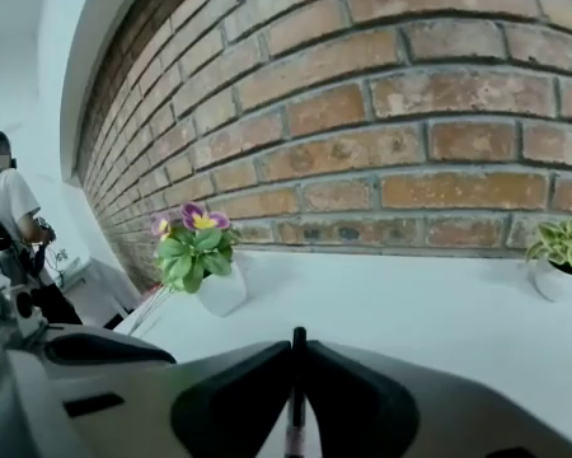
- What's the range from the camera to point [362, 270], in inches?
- 10.1 in
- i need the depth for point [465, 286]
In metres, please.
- 0.166 m
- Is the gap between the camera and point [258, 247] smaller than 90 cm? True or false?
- true
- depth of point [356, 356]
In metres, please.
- 0.076 m
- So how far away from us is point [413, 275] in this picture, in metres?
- 0.215 m
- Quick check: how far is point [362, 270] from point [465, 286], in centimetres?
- 13.7 cm
